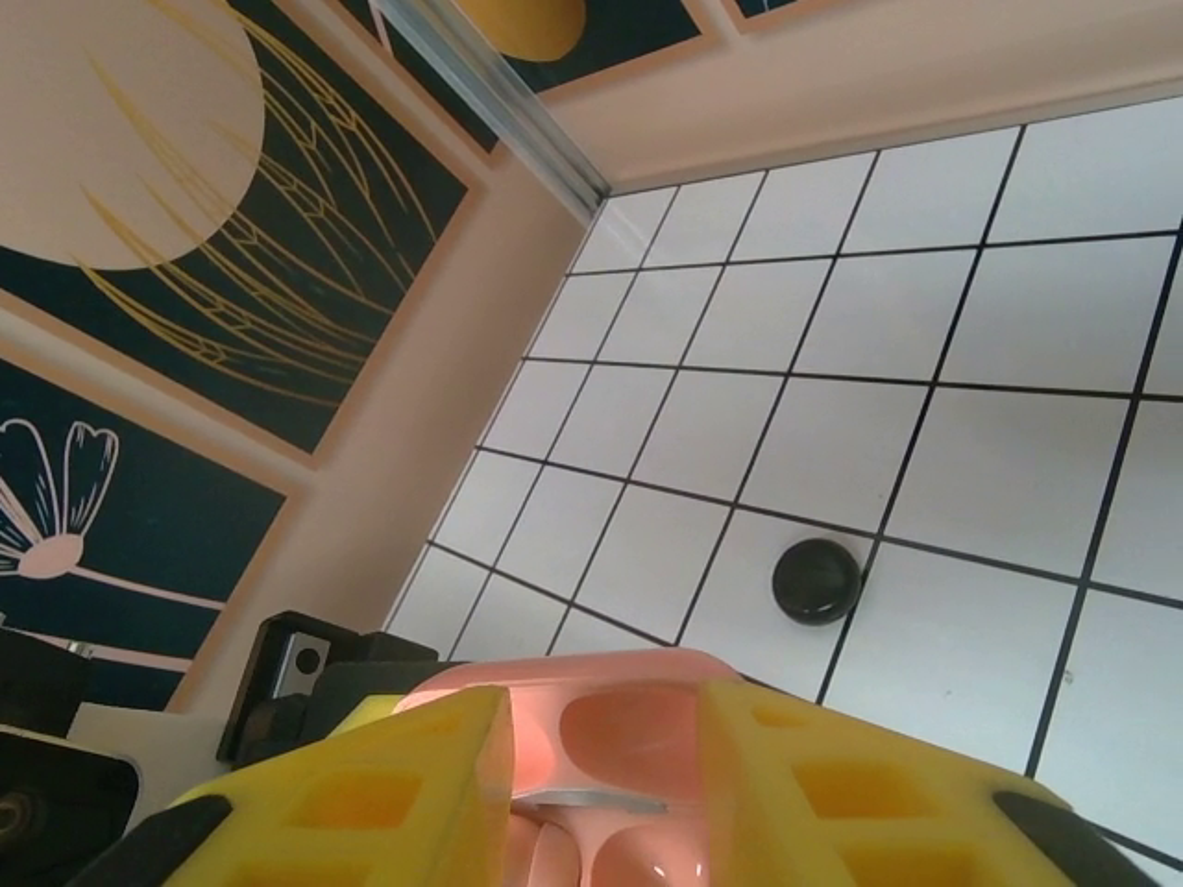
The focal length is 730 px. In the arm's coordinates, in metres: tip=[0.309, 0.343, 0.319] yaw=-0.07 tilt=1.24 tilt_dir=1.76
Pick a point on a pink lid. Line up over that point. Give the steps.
Pink lid: pixel (675, 719)
Going straight down, the gripper lands at: (661, 744)
Error right in the image ≈ 0.001 m
Error up in the image ≈ 0.003 m
Image right, in the arm's axes = (cos(yaw), sin(yaw)) = (cos(-0.07), sin(-0.07)) = (0.998, -0.070)
Image up, in the arm's axes = (-sin(yaw), cos(yaw)) = (0.070, 0.998)
Move = error right × image right + error up × image up = 0.001 × (0.998, -0.070) + 0.003 × (0.070, 0.998) = (0.001, 0.003) m
Goal = tip + move = (0.309, 0.343) + (0.001, 0.003) = (0.310, 0.346) m
Length of the move = √(0.001² + 0.003²) = 0.003 m
Lined up already (within 0.02 m)? 0.003 < 0.02, so yes
